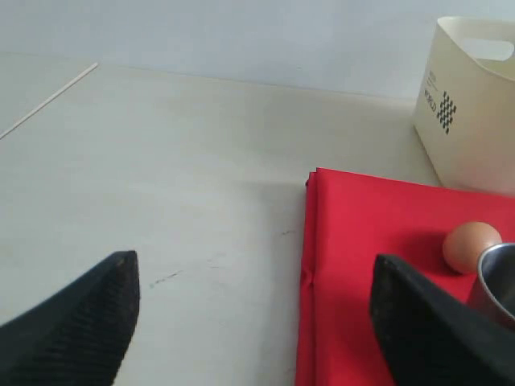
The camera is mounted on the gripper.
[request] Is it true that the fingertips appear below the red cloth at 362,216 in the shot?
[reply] yes
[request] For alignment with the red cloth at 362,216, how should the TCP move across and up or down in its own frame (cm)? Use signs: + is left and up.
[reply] [-9.6, -9.1]
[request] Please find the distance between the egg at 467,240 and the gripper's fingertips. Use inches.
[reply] 10.3
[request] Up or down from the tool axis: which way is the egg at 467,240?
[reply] down
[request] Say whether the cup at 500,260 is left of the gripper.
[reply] no
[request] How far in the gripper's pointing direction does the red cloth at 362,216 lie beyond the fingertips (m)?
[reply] 0.226
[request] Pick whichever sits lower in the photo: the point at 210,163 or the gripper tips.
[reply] the gripper tips
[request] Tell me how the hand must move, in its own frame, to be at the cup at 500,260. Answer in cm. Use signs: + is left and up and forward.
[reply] [-15.5, -6.9, 12.0]
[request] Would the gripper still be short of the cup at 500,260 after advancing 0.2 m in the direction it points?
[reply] no
